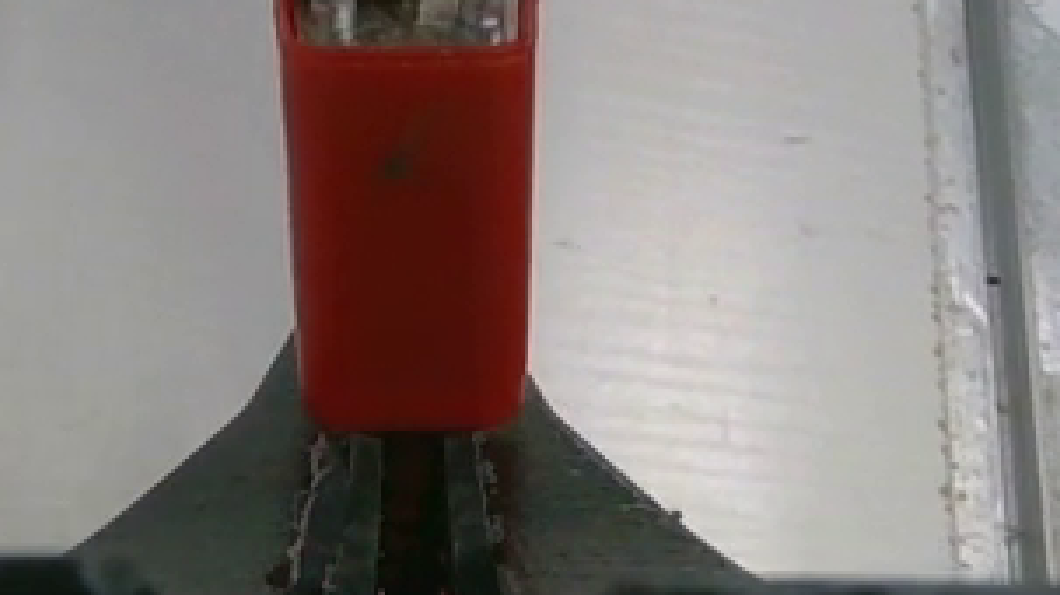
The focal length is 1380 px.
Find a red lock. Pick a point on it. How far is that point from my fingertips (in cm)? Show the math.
Where the fingertips would meet: pixel (415, 330), depth: about 14.9 cm
Red lock: pixel (407, 99), depth: about 9.0 cm
Forward = object depth - fingertip depth = 9.0 - 14.9 = -5.9 cm
Right of the fingertips: about -0.1 cm
Down from the fingertips: about -2.2 cm
Total distance = sqrt(forward^2 + right^2 + down^2) = sqrt((-5.9)^2 + (-0.1)^2 + (-2.2)^2) = 6.3 cm
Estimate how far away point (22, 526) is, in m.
0.21
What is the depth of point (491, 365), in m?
0.10
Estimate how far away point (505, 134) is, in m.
0.09
